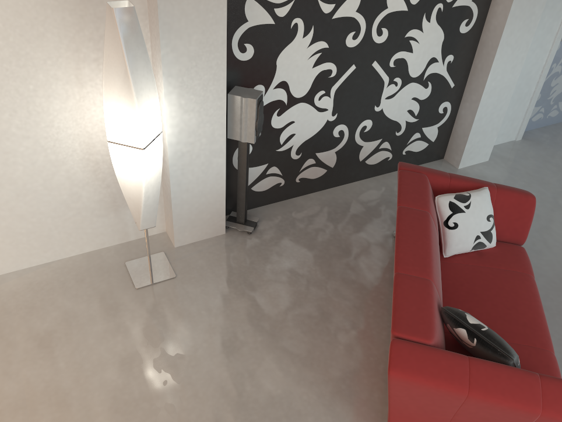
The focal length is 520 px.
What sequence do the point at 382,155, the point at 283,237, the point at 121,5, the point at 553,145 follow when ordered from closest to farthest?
the point at 121,5 → the point at 283,237 → the point at 382,155 → the point at 553,145

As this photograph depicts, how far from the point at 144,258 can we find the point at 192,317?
0.65 meters

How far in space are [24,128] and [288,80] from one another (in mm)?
1745

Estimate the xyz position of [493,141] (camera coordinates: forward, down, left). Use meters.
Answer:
(4.95, -0.66, -2.03)

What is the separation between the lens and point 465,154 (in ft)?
15.9

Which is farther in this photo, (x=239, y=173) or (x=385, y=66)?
(x=385, y=66)

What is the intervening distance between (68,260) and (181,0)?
193 cm

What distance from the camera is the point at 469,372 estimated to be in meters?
2.24

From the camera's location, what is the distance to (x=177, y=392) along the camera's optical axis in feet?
9.31

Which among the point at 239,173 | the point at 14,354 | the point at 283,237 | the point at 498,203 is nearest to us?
the point at 14,354

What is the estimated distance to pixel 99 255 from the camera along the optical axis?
365cm

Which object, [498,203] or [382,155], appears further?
[382,155]

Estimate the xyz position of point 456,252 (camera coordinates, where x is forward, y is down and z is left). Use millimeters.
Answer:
(3295, 263, -1113)

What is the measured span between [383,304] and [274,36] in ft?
6.31

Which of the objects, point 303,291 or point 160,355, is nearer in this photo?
point 160,355

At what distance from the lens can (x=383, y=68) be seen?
13.2 ft

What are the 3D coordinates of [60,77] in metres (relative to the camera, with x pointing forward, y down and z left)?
(2.90, -0.75, 1.24)

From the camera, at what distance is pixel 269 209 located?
4.22 m

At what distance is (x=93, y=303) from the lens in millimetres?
3301

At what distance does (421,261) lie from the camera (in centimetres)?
274

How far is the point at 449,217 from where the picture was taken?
326 cm

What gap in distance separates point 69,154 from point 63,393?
4.60ft

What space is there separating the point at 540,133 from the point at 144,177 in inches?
178
